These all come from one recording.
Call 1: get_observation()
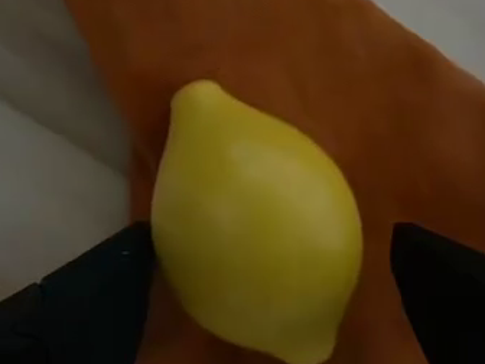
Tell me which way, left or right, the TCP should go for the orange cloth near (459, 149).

From what I can see, right.

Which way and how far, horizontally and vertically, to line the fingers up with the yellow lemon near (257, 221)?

That's 0.5 cm left and 1.7 cm up.

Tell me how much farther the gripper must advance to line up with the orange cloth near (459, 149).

0.9 cm from the fingertips.

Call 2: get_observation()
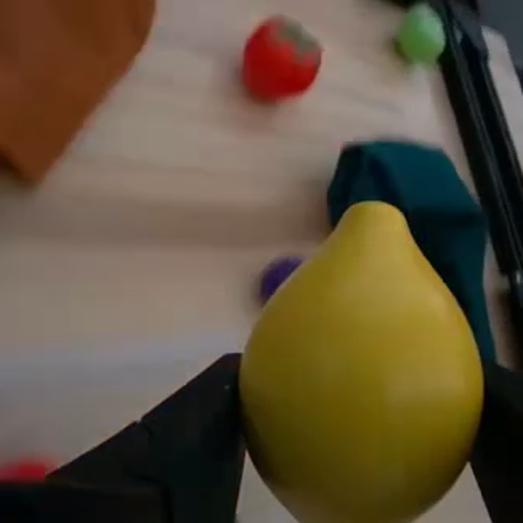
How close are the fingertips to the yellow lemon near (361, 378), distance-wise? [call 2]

Looks like 3.2 cm.

